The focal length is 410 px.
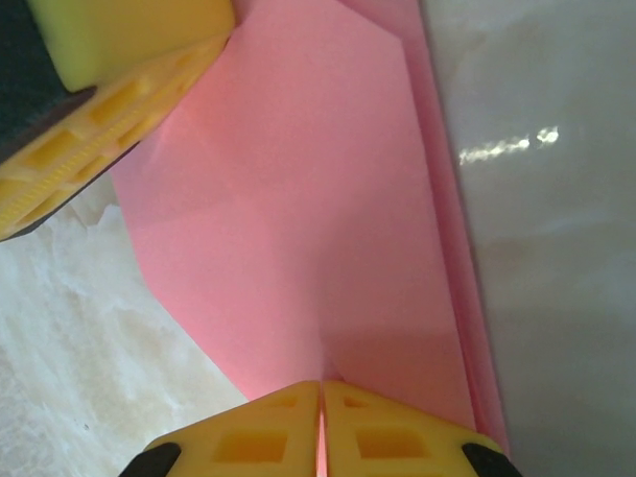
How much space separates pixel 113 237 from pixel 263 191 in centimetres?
6.7

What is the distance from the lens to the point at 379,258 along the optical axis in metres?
0.074

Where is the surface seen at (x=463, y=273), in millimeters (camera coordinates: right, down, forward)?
(24, 6, 67)

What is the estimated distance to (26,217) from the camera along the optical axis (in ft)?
0.266

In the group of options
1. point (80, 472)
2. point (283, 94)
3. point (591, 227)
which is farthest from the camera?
point (80, 472)

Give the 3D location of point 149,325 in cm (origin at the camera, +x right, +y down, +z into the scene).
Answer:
(-5.3, 2.7, 12.8)

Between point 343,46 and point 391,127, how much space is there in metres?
0.015

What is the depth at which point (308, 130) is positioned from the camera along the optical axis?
7.5 centimetres

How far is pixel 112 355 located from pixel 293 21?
0.133 m

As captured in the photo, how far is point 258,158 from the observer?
83 millimetres

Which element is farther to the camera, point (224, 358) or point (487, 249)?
point (224, 358)

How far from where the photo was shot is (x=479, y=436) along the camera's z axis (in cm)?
6.5

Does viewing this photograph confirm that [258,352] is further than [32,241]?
No

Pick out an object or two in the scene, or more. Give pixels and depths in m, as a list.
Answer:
- paper (300, 198): 0.080 m

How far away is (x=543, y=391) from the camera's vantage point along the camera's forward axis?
64 mm

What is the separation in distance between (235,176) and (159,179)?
27 mm

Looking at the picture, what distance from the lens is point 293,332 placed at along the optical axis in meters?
0.091

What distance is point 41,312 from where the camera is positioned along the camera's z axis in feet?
0.581
